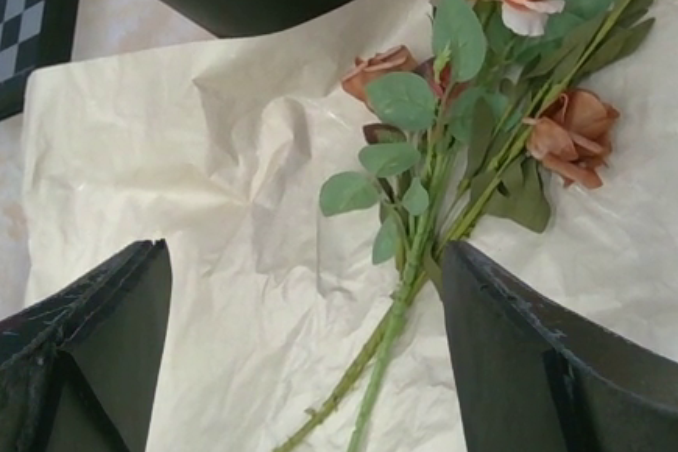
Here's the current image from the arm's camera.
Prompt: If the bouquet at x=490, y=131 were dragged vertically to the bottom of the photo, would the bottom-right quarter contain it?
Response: yes

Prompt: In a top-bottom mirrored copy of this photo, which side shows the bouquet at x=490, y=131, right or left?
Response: right

